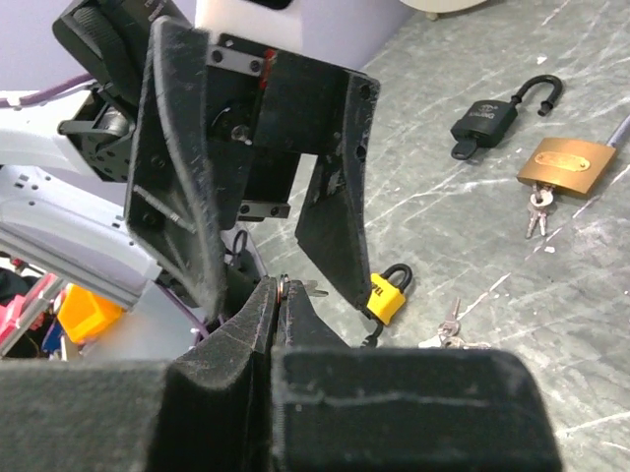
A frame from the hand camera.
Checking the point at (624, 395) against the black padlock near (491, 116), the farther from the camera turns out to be the black padlock near (491, 116).
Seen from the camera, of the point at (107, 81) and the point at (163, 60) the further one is the point at (107, 81).
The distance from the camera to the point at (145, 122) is 18.5 cm.
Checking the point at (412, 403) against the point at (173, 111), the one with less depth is the point at (412, 403).
